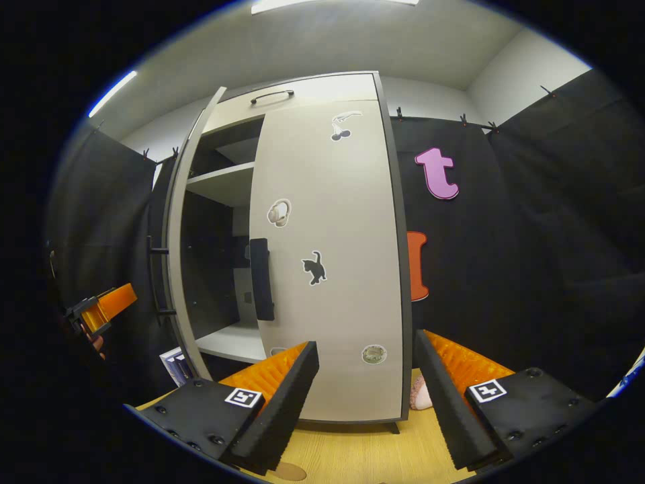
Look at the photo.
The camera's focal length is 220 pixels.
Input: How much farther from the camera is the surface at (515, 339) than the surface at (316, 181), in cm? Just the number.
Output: 21.6
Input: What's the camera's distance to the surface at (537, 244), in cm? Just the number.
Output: 54.2
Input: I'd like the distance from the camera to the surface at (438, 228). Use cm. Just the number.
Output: 80.8
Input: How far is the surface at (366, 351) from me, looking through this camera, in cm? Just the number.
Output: 32.0
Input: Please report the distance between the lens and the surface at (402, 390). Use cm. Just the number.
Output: 30.3
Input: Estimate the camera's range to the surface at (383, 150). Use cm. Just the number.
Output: 34.9
